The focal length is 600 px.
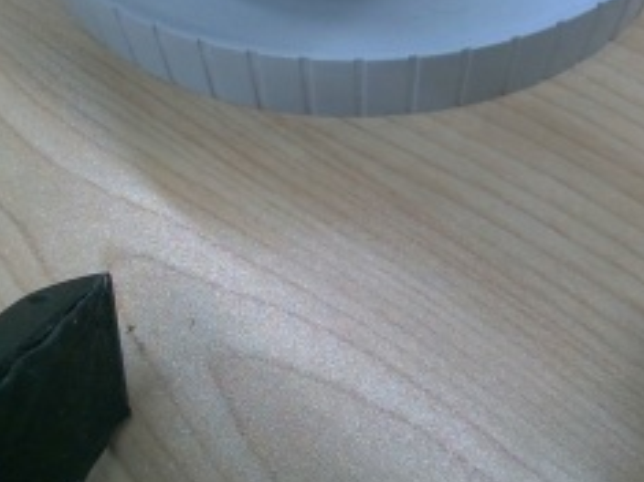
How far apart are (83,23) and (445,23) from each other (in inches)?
3.15

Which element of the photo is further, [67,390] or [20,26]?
[20,26]

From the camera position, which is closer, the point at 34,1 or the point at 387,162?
the point at 387,162

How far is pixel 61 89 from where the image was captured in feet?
0.43

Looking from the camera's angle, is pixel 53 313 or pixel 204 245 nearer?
pixel 53 313

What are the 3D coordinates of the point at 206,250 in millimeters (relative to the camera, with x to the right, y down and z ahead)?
(-21, 2, 109)

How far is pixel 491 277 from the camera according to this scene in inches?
4.07

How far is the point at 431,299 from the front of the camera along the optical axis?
0.10m

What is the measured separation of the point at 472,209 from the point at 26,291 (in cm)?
8.2

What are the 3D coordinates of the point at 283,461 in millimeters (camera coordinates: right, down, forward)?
(-6, 34, 91)

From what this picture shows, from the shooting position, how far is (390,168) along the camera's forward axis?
0.380 feet

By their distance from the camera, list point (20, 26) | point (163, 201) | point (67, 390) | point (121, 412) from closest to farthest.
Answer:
point (67, 390) → point (121, 412) → point (163, 201) → point (20, 26)

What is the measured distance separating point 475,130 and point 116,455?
0.09 metres

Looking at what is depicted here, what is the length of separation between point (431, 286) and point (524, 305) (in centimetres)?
1.6

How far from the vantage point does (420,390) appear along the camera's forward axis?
95 mm

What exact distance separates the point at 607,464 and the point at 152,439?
70 millimetres

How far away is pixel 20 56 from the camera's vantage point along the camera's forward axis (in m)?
0.14

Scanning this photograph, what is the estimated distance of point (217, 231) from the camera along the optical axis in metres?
0.11

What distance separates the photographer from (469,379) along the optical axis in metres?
0.10

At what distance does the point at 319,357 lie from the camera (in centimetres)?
9.8

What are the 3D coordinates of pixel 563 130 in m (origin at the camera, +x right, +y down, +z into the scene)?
(0.049, -0.022, 0.118)

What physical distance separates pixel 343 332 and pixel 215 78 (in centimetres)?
5.9

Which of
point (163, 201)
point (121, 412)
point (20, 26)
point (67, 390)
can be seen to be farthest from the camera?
point (20, 26)
